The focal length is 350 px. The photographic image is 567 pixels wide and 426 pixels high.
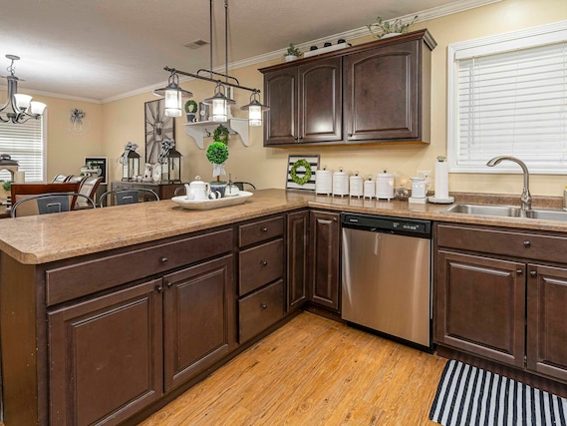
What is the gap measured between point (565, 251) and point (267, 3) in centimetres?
257

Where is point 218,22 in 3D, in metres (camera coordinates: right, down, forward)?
(-0.56, -1.65, 3.03)

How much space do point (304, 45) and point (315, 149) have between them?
3.39 feet

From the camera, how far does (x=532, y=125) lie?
7.84 feet

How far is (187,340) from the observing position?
1.78 metres

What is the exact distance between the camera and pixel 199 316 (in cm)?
184

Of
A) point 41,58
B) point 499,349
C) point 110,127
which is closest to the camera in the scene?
point 499,349

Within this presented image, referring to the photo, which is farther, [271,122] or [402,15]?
[271,122]

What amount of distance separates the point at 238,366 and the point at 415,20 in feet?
9.60

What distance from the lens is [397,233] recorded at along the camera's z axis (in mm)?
2244

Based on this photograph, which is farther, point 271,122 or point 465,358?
point 271,122

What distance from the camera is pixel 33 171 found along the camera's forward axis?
228 inches

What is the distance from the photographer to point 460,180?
269 cm

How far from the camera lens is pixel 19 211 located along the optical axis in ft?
9.69

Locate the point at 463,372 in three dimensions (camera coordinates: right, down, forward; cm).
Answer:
(108, 95, 203)

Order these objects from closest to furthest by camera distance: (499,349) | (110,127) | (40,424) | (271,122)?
(40,424), (499,349), (271,122), (110,127)

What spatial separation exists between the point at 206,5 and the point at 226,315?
2.34 meters

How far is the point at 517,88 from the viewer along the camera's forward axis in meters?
2.43

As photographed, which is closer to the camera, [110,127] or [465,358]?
[465,358]

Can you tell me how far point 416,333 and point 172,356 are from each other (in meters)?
1.50

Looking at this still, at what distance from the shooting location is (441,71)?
271 centimetres

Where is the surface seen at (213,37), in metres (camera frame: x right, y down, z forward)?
(-0.67, -1.69, 3.35)

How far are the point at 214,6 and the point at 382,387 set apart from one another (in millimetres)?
2924
